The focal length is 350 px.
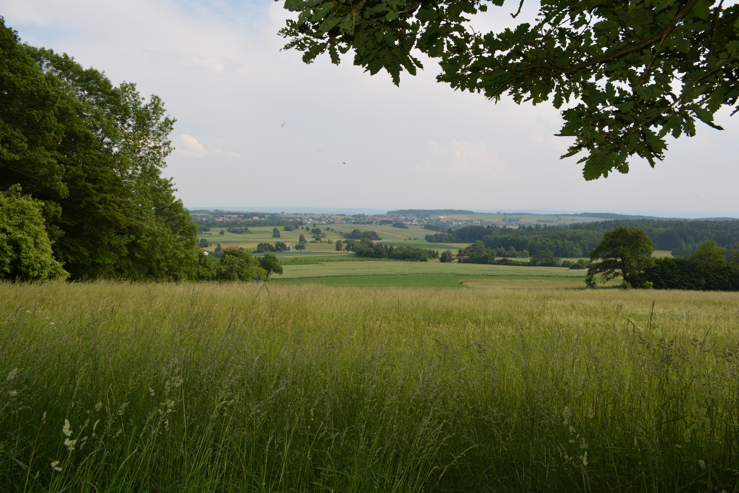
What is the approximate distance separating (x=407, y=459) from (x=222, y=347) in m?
1.85

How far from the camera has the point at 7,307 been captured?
5090 mm

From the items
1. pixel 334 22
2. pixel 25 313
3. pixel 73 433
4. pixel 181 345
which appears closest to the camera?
pixel 334 22

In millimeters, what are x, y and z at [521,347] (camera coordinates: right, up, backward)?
(1842, -1221, -4172)

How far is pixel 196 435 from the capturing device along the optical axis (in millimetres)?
2139

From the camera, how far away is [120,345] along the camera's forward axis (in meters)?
3.40

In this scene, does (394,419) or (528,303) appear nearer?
(394,419)

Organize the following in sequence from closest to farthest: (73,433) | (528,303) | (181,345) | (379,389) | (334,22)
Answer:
(334,22)
(73,433)
(379,389)
(181,345)
(528,303)

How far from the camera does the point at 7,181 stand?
1606 centimetres

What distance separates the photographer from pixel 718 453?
2254mm

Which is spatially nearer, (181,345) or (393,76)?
(393,76)

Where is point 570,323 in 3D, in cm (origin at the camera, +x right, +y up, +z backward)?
(380, -146, -651)

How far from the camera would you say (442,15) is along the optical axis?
89.0 inches

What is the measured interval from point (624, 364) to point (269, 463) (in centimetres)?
362

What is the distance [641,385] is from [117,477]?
3703mm

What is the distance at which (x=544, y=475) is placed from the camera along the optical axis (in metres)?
2.16

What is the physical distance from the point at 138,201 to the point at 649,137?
87.0 ft

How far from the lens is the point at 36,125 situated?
52.2ft

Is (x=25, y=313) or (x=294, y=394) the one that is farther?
(x=25, y=313)

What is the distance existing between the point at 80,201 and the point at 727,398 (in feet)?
79.9

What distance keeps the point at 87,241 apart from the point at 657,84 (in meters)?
24.8

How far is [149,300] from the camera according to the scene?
494 cm

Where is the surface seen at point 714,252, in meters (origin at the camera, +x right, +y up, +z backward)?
(61.01, -1.01, -61.06)
